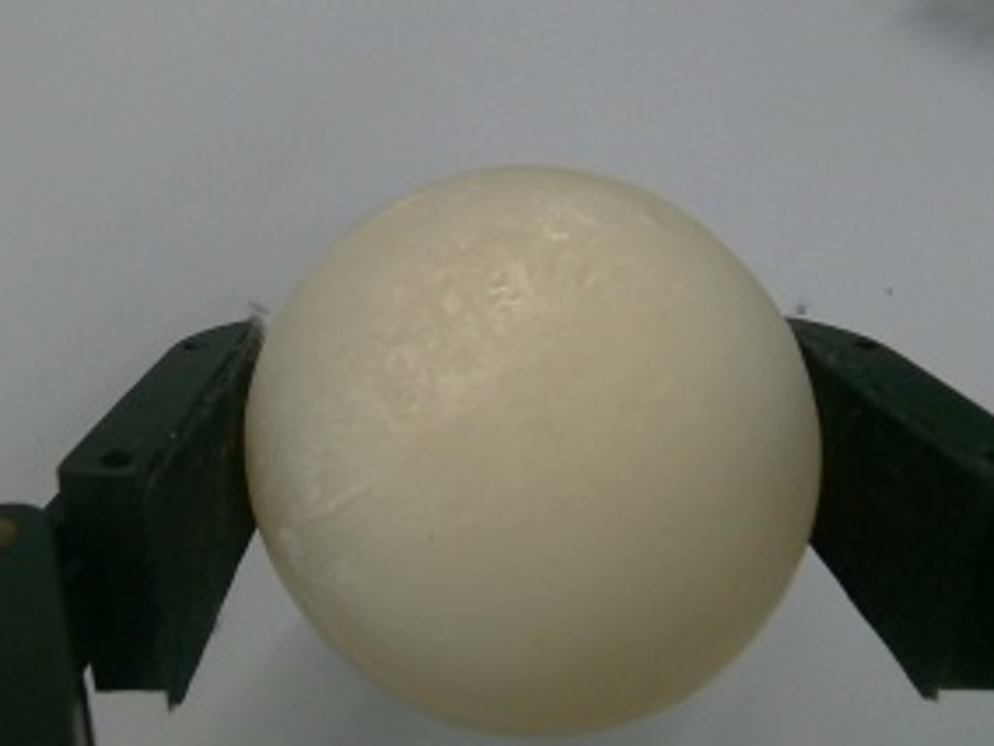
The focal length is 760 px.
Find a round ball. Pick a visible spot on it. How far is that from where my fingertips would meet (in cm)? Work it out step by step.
Where the fingertips would meet: pixel (506, 376), depth: about 11.4 cm
Round ball: pixel (530, 422), depth: about 7.2 cm
Forward = object depth - fingertip depth = 7.2 - 11.4 = -4.2 cm
Right of the fingertips: about -0.1 cm
Down from the fingertips: about 0.2 cm
Straight-line distance = sqrt(forward^2 + right^2 + down^2) = sqrt((-4.2)^2 + (-0.1)^2 + 0.2^2) = 4.2 cm
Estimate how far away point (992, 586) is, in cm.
6.8
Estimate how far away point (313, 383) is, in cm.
7.9
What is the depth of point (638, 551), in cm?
7.1
